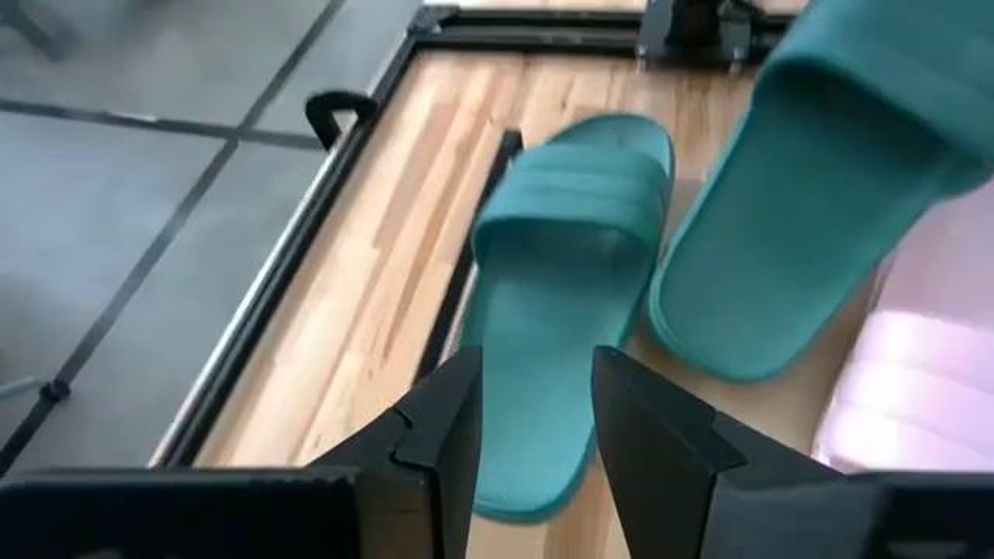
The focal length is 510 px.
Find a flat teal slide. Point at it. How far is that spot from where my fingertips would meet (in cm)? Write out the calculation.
Where the fingertips would meet: at (546, 372), depth ≈ 11.0 cm
Flat teal slide: at (567, 280), depth ≈ 27.5 cm
Ahead = object depth - fingertip depth = 27.5 - 11.0 = 16.5 cm
Right of the fingertips ≈ 2.7 cm
Down from the fingertips ≈ -2.1 cm
Straight-line distance = sqrt(ahead^2 + right^2 + down^2) = sqrt(16.5^2 + 2.7^2 + (-2.1)^2) = 16.9 cm
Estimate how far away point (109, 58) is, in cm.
278.0
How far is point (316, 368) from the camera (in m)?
0.477
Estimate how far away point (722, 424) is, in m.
0.069
